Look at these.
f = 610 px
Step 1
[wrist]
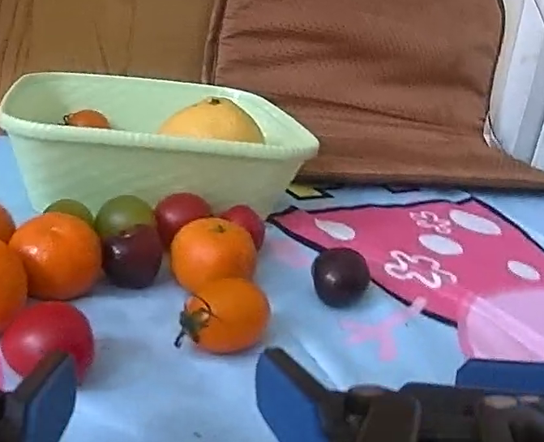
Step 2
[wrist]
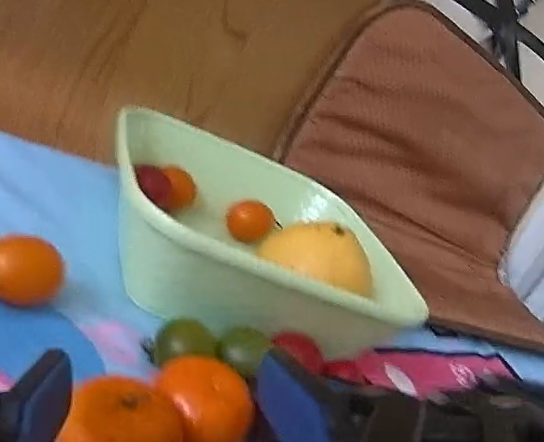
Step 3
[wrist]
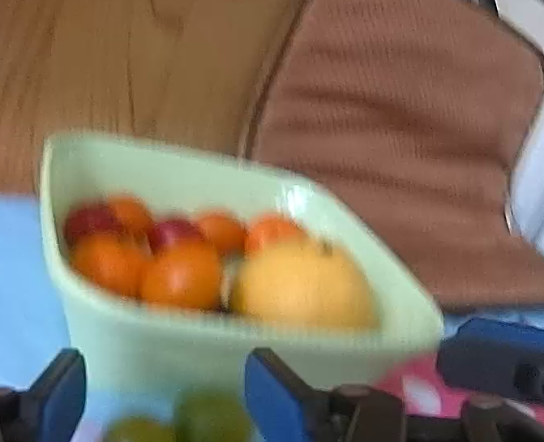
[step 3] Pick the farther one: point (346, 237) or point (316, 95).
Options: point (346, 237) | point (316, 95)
point (316, 95)
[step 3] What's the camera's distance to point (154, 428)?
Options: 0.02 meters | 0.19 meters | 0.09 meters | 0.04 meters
0.19 meters
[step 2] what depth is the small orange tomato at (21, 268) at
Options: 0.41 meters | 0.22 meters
0.22 meters
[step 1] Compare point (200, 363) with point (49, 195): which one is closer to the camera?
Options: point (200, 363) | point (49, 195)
point (200, 363)
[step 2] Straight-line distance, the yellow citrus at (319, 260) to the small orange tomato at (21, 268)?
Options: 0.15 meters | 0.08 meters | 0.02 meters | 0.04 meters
0.15 meters
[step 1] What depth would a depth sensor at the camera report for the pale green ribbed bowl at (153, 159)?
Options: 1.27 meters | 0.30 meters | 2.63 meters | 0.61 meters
0.30 meters
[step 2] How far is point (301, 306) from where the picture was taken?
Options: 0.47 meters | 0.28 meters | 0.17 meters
0.28 meters
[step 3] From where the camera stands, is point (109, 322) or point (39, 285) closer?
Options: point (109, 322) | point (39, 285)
point (109, 322)
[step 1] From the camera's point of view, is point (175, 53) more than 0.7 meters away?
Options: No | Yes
No
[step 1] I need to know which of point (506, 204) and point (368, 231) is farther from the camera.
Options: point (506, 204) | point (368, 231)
point (506, 204)
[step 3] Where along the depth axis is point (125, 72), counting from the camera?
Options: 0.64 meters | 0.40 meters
0.40 meters
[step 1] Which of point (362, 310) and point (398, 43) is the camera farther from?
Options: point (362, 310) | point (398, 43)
point (398, 43)
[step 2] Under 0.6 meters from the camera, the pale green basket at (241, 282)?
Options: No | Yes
Yes
